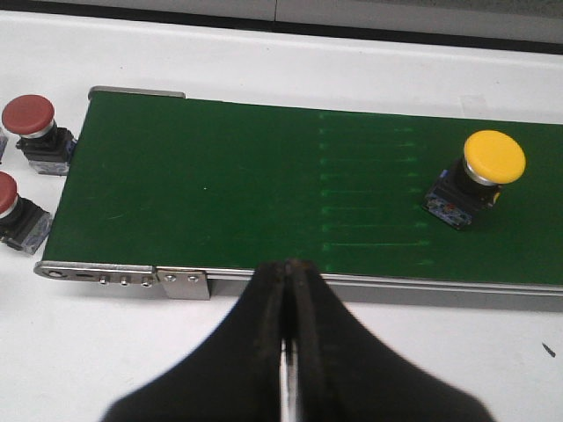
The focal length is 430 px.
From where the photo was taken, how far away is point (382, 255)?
1.034 feet

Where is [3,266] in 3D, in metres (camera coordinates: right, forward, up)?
(-0.226, 0.356, -0.060)

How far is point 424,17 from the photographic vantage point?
1.626 feet

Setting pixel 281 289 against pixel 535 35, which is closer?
pixel 281 289

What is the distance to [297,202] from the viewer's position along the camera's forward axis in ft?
1.084

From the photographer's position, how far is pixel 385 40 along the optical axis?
0.523m

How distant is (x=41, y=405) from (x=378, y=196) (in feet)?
0.953

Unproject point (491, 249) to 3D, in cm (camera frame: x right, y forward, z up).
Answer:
(15.5, 32.5, -4.1)

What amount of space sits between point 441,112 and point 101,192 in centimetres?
35.4

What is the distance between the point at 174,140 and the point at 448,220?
221 millimetres

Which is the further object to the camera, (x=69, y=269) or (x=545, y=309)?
(x=545, y=309)

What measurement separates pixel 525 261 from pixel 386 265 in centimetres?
10.5

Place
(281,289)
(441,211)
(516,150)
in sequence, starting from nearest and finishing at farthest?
1. (281,289)
2. (516,150)
3. (441,211)

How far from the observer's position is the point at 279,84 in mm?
474

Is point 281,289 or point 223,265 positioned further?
point 223,265

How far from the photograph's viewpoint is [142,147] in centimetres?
34.2

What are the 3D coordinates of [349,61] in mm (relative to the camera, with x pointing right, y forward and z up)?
(77, 499, 151)

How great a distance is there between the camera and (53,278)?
12.06 inches

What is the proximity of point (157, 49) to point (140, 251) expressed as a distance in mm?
271

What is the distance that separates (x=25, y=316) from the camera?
340 millimetres

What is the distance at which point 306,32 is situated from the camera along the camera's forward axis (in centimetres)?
51.5

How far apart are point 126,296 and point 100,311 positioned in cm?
2.1

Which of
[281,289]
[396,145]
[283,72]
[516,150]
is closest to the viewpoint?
[281,289]
